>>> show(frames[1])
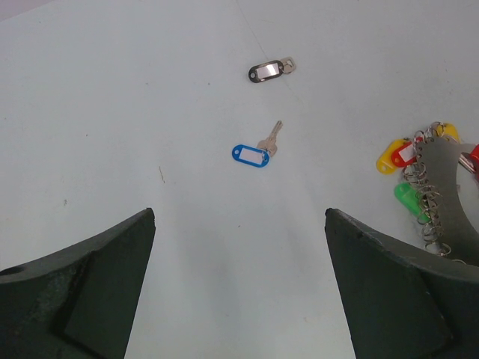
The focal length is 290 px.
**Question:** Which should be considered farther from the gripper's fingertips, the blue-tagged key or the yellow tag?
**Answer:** The yellow tag.

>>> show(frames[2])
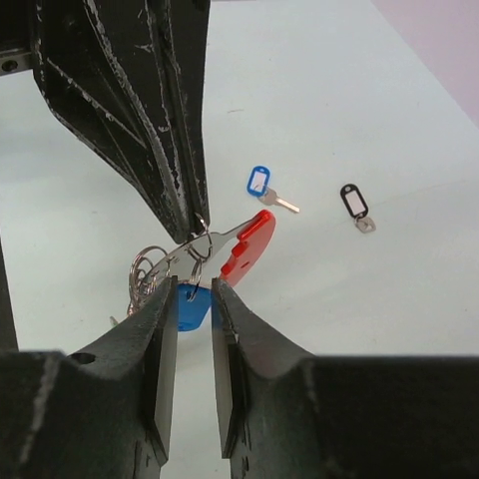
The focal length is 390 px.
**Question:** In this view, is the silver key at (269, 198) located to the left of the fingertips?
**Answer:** No.

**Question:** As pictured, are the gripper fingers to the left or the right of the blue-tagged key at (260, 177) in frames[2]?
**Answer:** Left.

